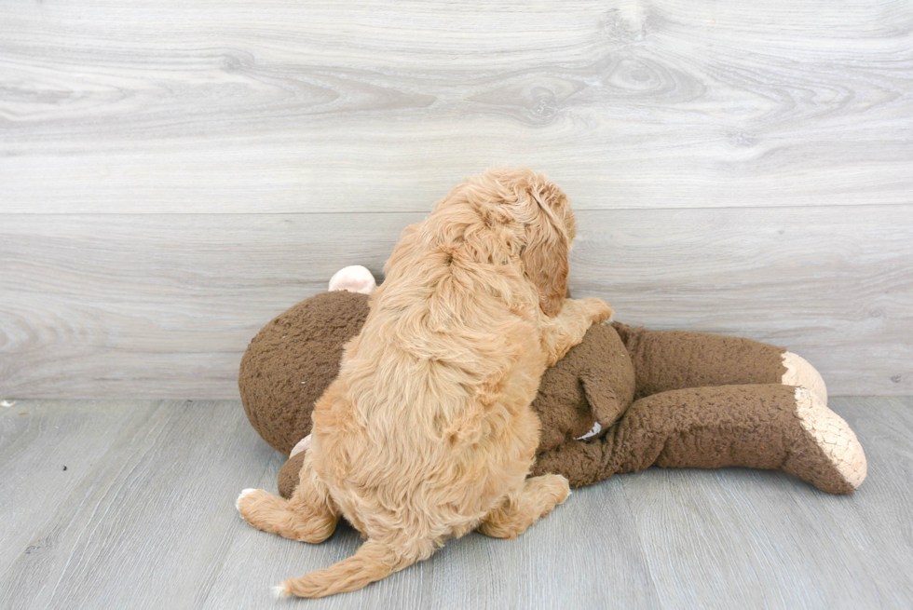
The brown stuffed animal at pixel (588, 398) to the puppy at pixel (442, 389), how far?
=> roughly 20.2 cm
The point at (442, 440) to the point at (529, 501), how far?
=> roughly 15.6 cm
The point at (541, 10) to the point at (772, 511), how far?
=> roughly 60.1 cm
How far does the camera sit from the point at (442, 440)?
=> roughly 72.6 cm
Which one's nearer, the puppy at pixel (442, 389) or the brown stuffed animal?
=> the puppy
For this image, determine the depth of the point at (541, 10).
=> roughly 92.9 cm
